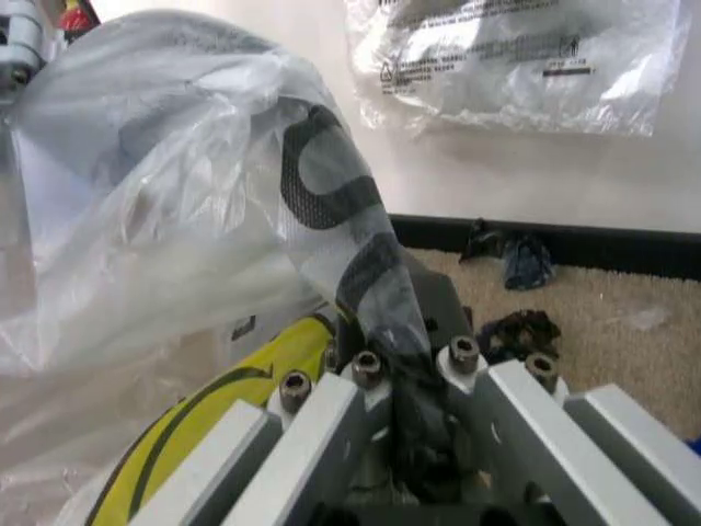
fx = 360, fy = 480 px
distance camera to the spot at (x=539, y=318)	46.0 centimeters
the spot at (x=438, y=151) depth from viewpoint	51.4 centimeters
the spot at (x=401, y=225) camera distance	61.6 centimeters
farther from camera (the spot at (x=675, y=219) vs the spot at (x=586, y=259))	the spot at (x=586, y=259)
